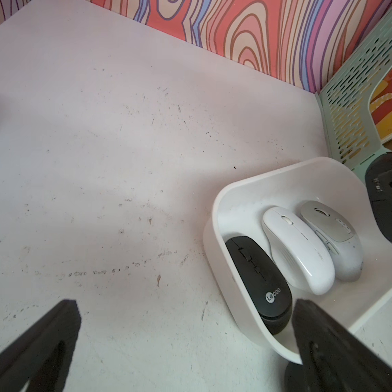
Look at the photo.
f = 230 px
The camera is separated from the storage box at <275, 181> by 29.7 cm.
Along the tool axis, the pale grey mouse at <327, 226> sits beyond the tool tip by 18.1 cm.
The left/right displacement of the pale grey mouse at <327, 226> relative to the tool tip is 18.7 cm right.
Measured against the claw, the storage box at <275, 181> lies right.
